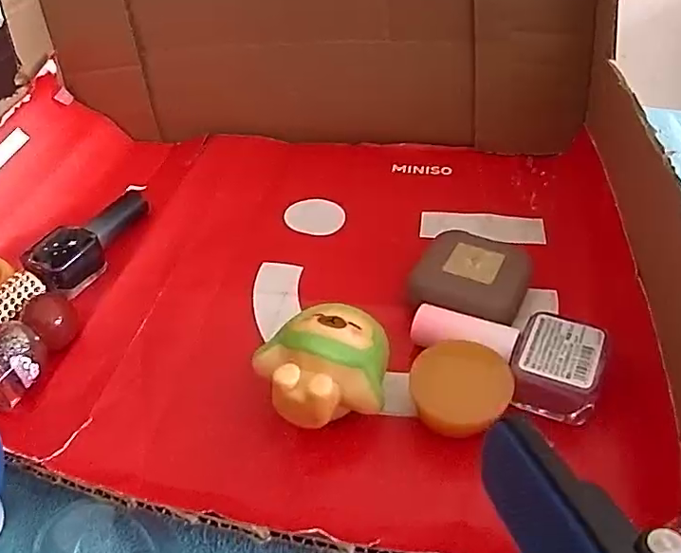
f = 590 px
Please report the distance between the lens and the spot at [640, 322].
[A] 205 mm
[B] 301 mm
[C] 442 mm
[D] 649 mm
[A]
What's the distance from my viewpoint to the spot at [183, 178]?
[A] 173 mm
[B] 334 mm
[B]
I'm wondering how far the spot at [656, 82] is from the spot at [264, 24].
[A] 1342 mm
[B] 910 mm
[A]
